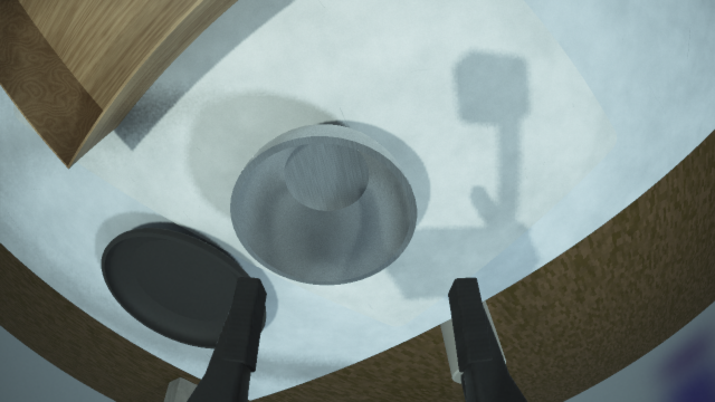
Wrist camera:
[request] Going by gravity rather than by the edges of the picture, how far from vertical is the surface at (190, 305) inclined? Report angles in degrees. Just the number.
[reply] 90
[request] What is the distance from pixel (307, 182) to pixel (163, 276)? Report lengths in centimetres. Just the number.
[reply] 22
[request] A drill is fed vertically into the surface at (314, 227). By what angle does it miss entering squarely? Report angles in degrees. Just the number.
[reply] 55
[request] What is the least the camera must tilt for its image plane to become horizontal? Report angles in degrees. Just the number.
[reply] 35
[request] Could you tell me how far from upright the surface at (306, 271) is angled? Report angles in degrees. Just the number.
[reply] 4
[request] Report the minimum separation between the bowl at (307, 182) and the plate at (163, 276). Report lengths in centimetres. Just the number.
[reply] 7
